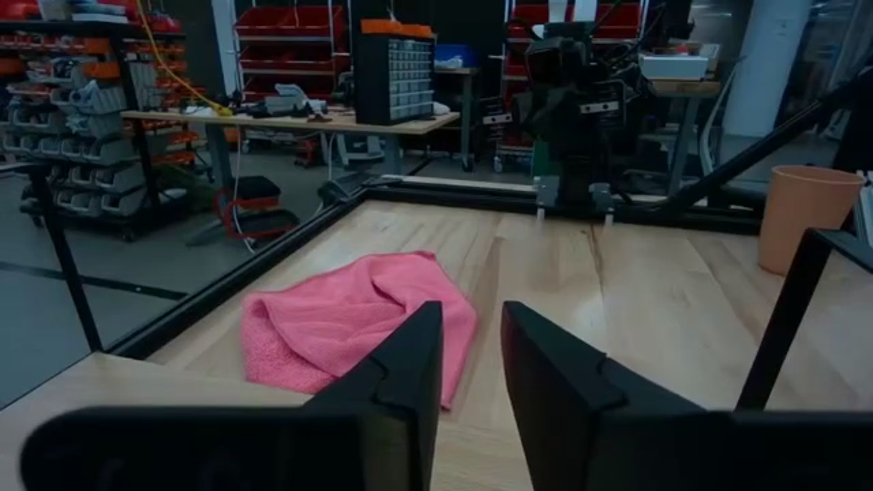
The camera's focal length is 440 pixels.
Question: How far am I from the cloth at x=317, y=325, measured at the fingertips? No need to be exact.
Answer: 0.31 m

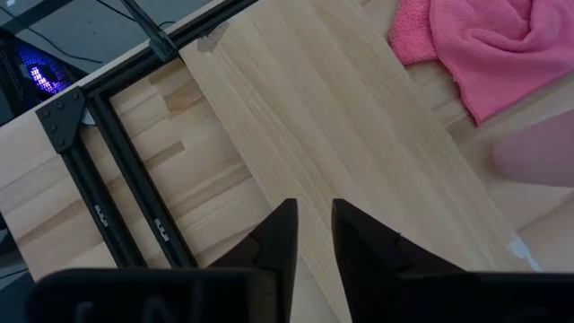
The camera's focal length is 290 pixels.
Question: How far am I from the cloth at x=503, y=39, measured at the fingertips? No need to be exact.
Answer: 0.35 m

